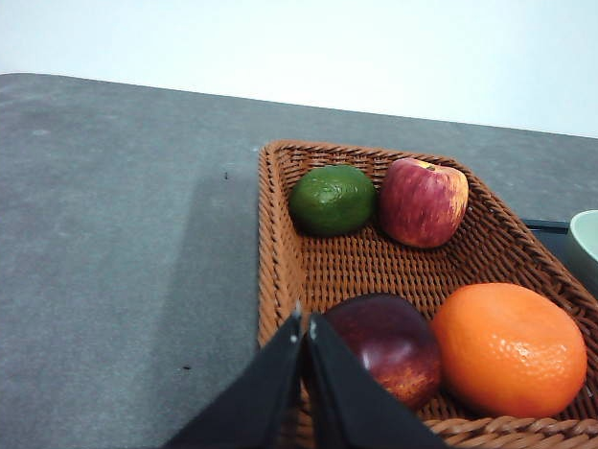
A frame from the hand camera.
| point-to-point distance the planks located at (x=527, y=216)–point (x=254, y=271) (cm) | Can't see any planks. |
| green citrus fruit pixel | (x=333, y=199) |
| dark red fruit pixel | (x=393, y=345) |
